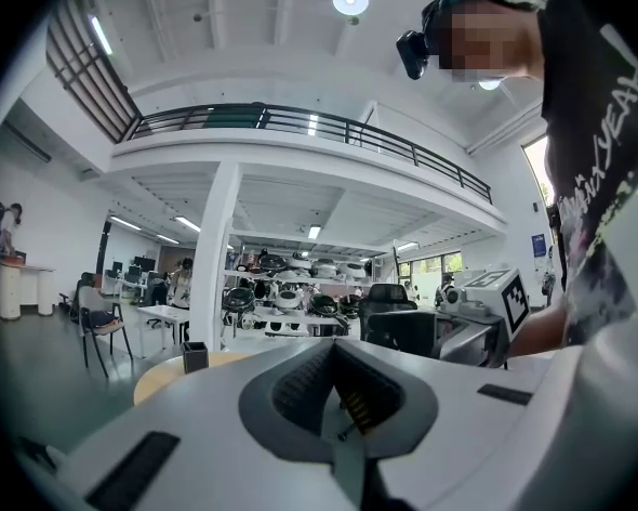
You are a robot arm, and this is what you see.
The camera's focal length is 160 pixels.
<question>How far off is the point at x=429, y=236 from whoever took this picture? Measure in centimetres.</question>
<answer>Close to 410.9 cm.</answer>
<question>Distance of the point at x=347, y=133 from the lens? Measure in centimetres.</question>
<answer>Around 215.3 cm.</answer>
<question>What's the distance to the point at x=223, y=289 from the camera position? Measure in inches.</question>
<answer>I'd say 61.5 in.</answer>
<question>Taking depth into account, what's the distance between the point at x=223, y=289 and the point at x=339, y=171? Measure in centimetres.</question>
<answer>About 184.6 cm.</answer>
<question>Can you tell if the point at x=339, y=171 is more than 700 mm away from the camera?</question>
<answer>Yes.</answer>
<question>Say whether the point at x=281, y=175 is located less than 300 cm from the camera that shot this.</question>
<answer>Yes.</answer>
